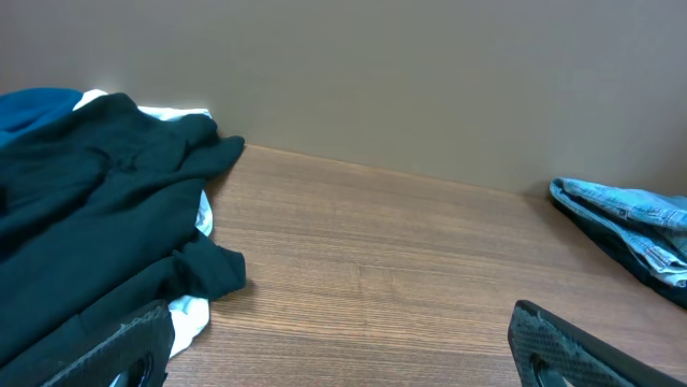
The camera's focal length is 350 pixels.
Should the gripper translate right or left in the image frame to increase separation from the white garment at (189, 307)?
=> Right.
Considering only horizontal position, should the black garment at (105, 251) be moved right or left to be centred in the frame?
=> Right.
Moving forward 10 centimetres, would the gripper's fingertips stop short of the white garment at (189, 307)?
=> Yes.
